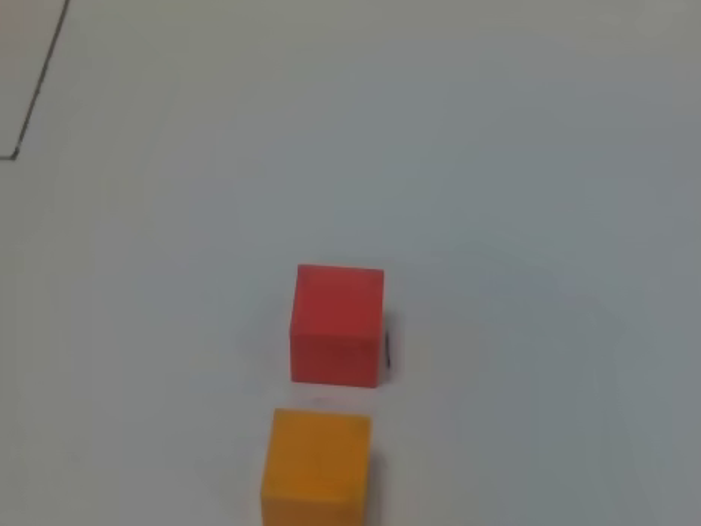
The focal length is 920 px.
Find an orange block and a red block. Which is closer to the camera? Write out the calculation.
Orange block: pixel (313, 473), depth ≈ 36.1 cm
Red block: pixel (339, 325), depth ≈ 40.4 cm
Depths: 36.1 < 40.4
Answer: orange block
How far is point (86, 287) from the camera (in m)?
0.462
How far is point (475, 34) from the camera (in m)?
0.626
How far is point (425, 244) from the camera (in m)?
0.499
